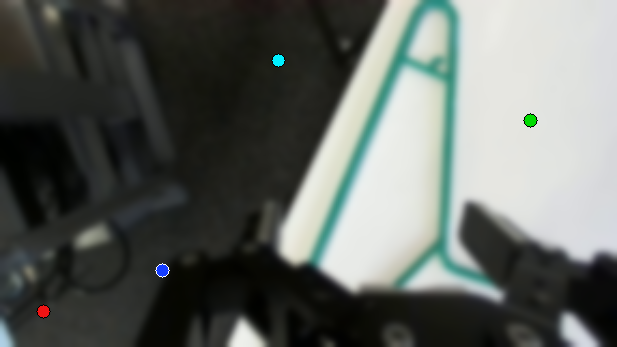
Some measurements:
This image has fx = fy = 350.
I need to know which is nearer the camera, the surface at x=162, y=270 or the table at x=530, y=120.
The table at x=530, y=120.
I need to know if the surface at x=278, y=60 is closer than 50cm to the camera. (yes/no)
No.
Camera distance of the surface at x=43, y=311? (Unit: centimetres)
Approximately 111.2cm.
